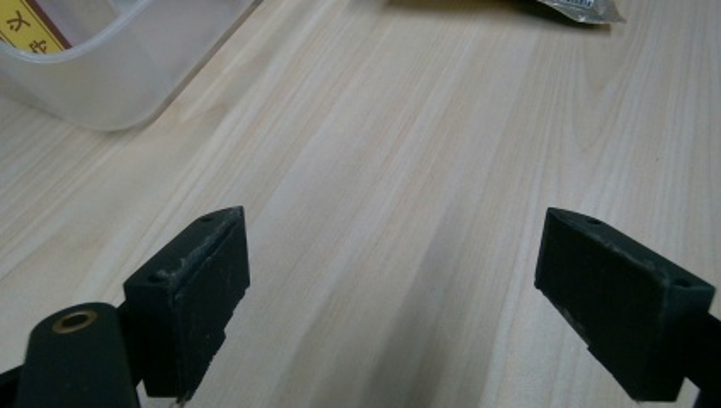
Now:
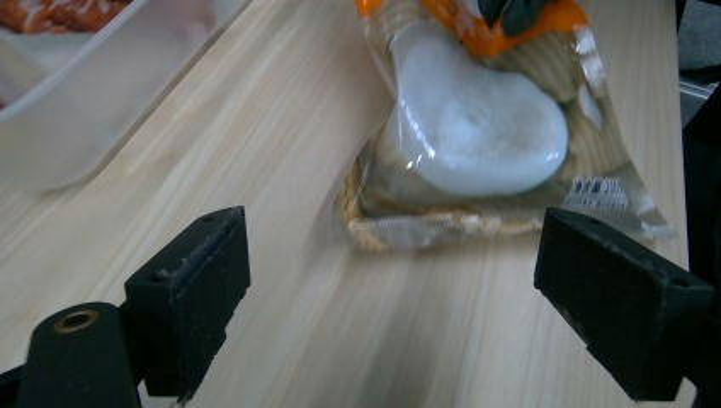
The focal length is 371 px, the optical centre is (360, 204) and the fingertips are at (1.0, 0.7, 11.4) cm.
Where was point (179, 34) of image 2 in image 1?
out of view
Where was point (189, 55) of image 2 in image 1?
[239, 11]
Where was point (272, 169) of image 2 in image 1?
[319, 121]
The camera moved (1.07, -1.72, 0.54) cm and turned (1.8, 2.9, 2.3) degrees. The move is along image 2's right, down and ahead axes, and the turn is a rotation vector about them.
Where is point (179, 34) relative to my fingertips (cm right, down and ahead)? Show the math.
In image 1: out of view, so can't triangulate
Depth ≈ 18.1 cm
Right of the camera ≈ -9.0 cm
Down from the camera ≈ -8.4 cm
From the fingertips = (right, down, depth) - fingertips = (-9.0, -8.4, 18.1) - (1.0, 0.7, 11.4) = (-10.0, -9.1, 6.7) cm
Between the fingers? no
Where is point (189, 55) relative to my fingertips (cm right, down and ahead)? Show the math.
In image 1: (239, 11)
Lens distortion: small
With the camera's turn undone = (239, 11) rotated by (-1.8, -2.9, -2.3) degrees = (212, 28)
Disparity in y = 28 - 55 = -27 px
Pixels from centre = 28 - 204 = -176 px
Depth = (focal length * move down - pixels from centre * move ahead) / disparity = (371 * (-1.72) - (-176) * 0.54) / (-27) = (-638.12 - (-95.04)) / (-27) = -543.08 / (-27) = 20.1 cm
Right of the camera ≈ -9.4 cm
Down from the camera ≈ -8.2 cm
From the fingertips = (right, down, depth) - fingertips = (-9.4, -8.2, 20.1) - (1.0, 0.7, 11.4) = (-10.4, -8.9, 8.7) cm
Between the fingers? no
